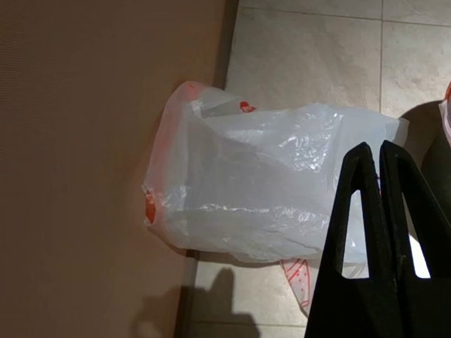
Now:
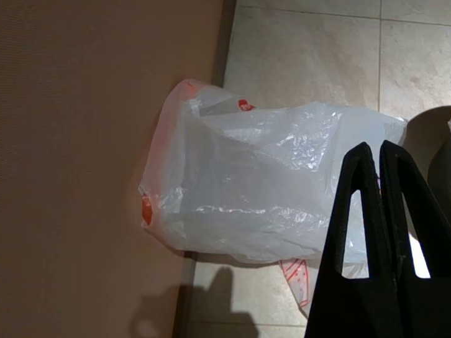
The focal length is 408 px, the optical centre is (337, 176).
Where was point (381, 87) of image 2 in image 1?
[382, 88]
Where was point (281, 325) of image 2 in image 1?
[282, 325]
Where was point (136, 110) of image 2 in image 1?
[139, 110]
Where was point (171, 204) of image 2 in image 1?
[175, 202]
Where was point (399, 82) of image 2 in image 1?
[401, 84]
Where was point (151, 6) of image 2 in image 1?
[154, 7]
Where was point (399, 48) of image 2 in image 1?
[400, 49]
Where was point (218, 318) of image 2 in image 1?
[220, 318]
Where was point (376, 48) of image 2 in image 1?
[378, 49]
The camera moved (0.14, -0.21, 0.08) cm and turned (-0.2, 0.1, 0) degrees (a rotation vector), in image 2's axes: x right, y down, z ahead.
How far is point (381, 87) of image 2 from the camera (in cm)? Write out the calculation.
Same point in image 1: (382, 88)
Lens distortion: small
Without the rotation = (382, 88) rotated by (0.2, -0.1, 0) degrees = (381, 87)
Disparity in x = 381 - 381 = 0 px, too small to triangulate
Depth ≈ 84.2 cm
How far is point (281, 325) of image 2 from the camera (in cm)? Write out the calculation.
Same point in image 1: (282, 325)
Lens distortion: small
Without the rotation = (282, 325) rotated by (0.2, -0.1, 0) degrees = (281, 323)
Disparity in y = 323 - 325 = -2 px, too small to triangulate
Depth ≈ 69.5 cm
